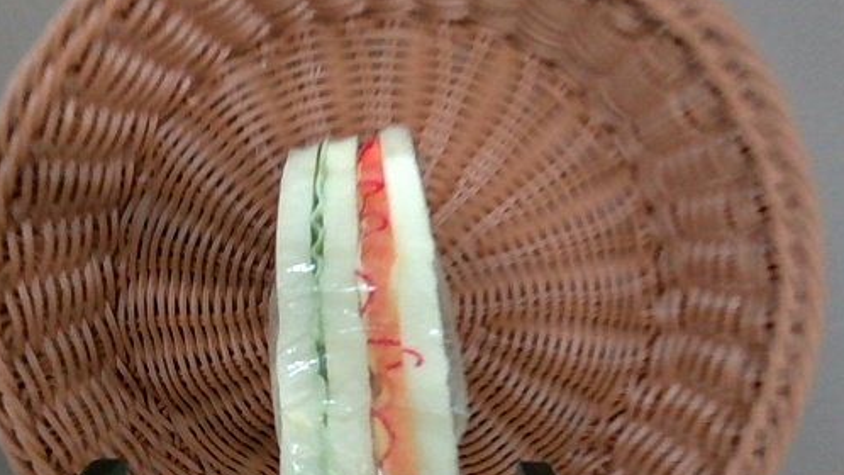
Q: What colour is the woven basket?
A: The woven basket is brown.
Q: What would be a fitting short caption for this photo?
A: Wrapped sandwich in a wicker basket
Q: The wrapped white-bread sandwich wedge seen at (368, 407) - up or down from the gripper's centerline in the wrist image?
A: Up.
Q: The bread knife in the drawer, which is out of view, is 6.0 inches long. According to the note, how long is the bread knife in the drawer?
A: The bread knife is 6.0 inches long.
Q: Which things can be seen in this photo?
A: A sandwich in clear wrapping, a round woven basket, a grey surface and two dark tips at the bottom edge are in view.
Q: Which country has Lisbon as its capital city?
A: Portugal
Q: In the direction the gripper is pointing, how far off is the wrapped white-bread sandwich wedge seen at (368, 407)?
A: Approx. 1.4 centimetres.
